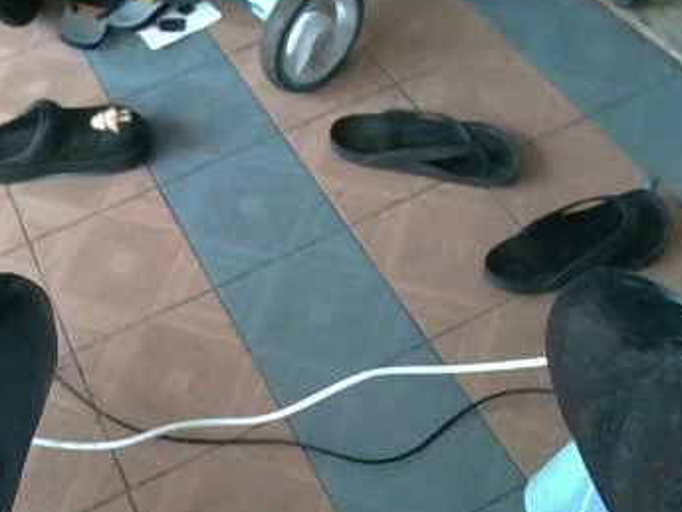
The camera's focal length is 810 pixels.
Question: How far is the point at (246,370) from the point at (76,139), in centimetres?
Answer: 38.7

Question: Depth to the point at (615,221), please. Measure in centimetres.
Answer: 96.9

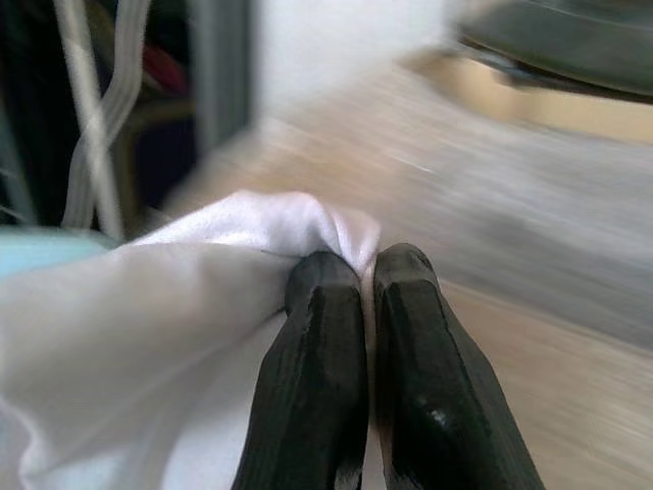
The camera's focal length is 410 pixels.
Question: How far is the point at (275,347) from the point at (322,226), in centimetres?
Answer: 3.2

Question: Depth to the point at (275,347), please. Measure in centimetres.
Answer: 6.8

